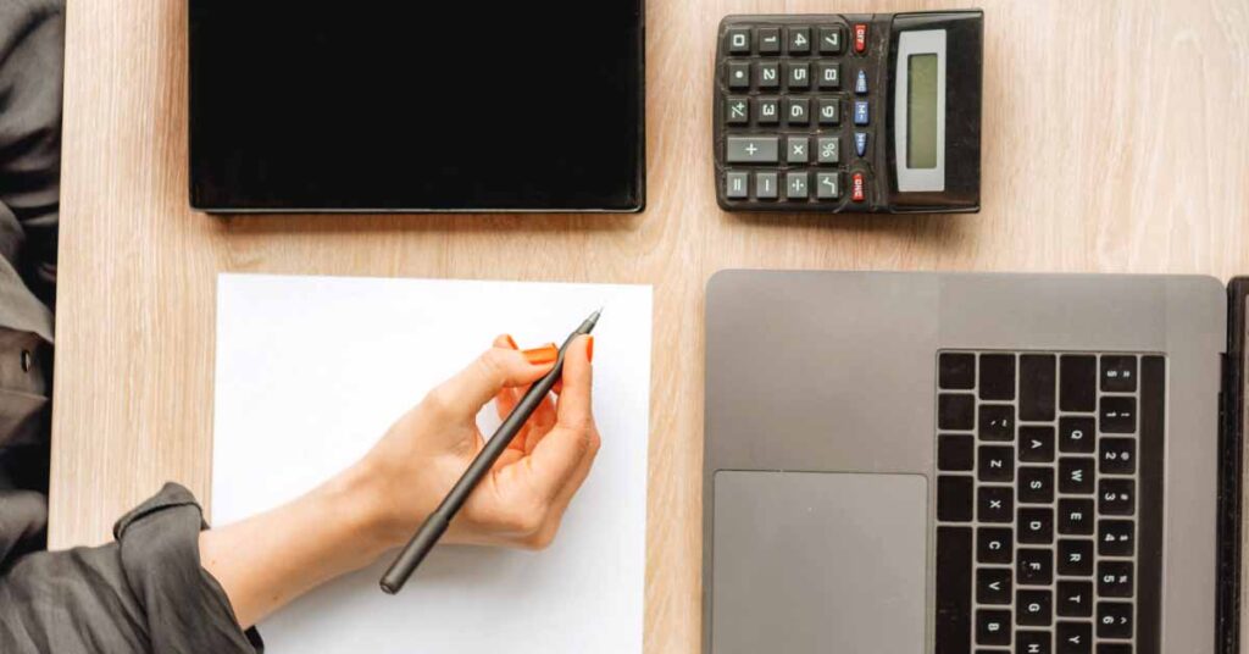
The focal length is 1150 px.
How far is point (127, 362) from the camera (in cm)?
56.5
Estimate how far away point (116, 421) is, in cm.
56.5
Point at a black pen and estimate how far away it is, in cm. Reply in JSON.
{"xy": [476, 471], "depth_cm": 52.1}
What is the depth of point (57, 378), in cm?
56.6
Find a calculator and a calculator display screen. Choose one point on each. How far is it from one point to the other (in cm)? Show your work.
Calculator: pixel (848, 112), depth ≈ 52.6 cm
Calculator display screen: pixel (922, 111), depth ≈ 52.6 cm
Offset in the image plane ≈ 3.4 cm
Depth offset = 52.6 - 52.6 = 0.0 cm
Straight-line distance = √(offset in the image plane² + depth offset²) = √(3.4² + 0.0²) = 3.4 cm
